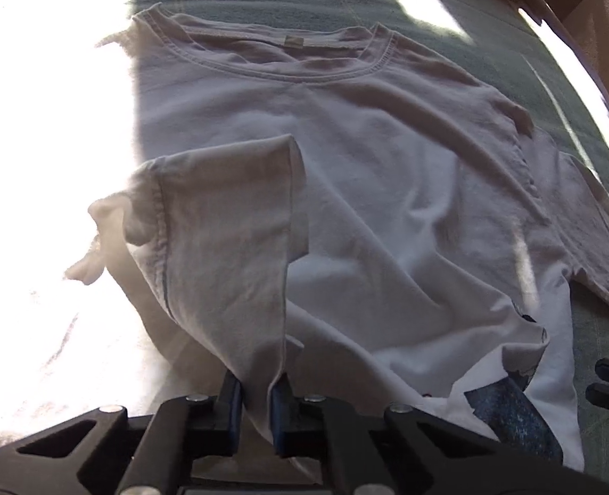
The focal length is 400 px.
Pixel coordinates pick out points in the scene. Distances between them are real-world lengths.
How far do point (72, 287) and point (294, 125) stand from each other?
0.541 ft

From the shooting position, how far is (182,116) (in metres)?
0.227

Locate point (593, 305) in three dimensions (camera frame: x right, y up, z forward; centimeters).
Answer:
(26.6, -4.4, 28.7)

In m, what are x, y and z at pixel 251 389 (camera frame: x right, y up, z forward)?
(-0.016, -0.044, 0.118)

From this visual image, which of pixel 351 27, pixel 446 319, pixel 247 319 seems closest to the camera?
pixel 247 319

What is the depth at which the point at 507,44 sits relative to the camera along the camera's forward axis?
1.372ft

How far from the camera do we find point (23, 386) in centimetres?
14.6

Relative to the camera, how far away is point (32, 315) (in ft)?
0.528

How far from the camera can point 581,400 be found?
0.248 metres

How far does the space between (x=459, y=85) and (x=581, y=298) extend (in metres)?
0.214

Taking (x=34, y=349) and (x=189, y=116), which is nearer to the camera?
(x=34, y=349)

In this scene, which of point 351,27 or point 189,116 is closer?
point 189,116

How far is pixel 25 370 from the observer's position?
5.89 inches

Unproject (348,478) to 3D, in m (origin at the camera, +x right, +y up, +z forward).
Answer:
(0.009, -0.040, 0.061)

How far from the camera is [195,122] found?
228 millimetres

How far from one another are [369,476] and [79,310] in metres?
0.164

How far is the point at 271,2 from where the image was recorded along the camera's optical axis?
0.305 metres

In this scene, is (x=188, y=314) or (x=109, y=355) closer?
(x=188, y=314)

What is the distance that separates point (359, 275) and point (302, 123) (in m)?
0.106

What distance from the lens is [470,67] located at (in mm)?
350

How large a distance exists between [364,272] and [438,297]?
0.159 feet

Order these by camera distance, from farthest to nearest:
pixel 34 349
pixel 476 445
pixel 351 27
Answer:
pixel 351 27 > pixel 34 349 > pixel 476 445

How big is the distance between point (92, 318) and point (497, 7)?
64.5cm
